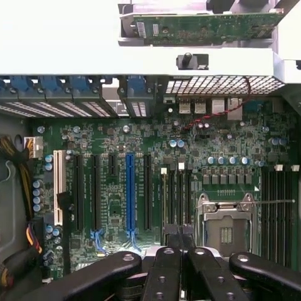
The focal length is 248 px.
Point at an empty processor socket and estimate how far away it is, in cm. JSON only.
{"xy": [226, 229], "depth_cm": 29.8}
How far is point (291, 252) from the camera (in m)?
0.30
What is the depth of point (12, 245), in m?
0.26
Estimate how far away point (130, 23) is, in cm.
25.0
